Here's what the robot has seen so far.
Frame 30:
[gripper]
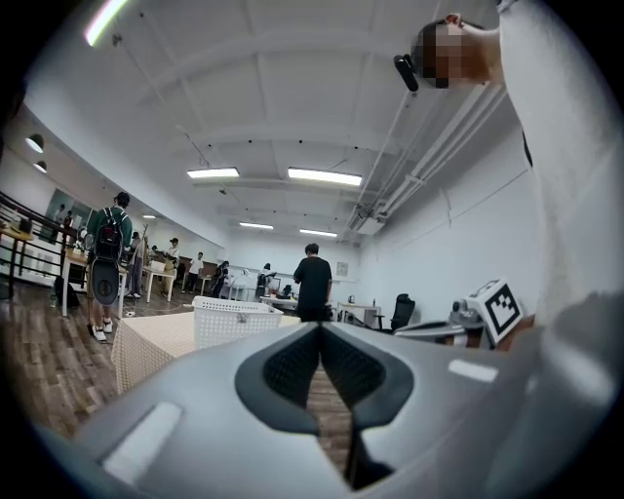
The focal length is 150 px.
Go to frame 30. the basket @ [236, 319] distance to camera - 0.46 metres
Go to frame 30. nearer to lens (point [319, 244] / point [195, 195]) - point [195, 195]
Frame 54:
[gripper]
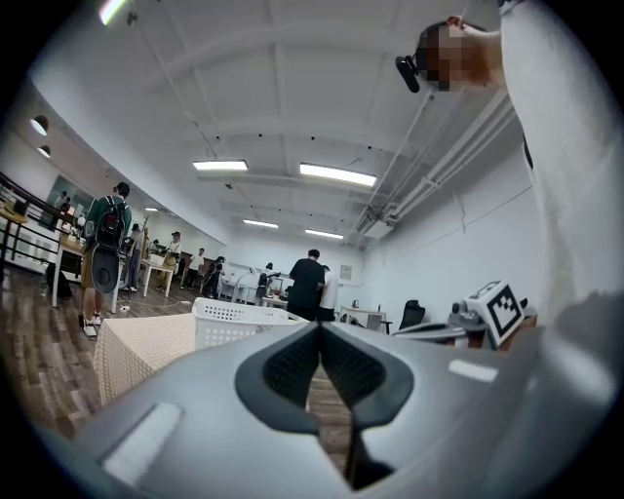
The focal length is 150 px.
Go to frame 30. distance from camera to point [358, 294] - 5.12 metres
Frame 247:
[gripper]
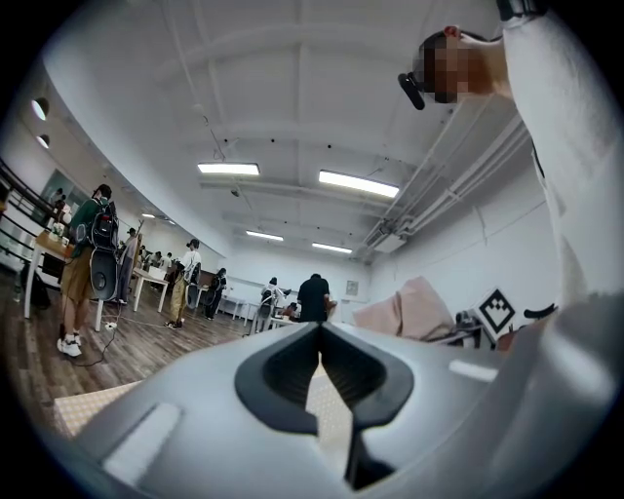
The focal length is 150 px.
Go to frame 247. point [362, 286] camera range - 5.10 metres
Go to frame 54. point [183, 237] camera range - 4.91 metres
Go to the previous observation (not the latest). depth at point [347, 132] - 2.04 metres
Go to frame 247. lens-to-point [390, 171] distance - 2.41 metres
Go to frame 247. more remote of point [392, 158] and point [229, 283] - point [229, 283]
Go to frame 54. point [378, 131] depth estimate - 1.89 metres
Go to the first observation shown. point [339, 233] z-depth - 5.20 metres
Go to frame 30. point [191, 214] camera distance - 3.58 metres
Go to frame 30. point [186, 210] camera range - 3.35 metres
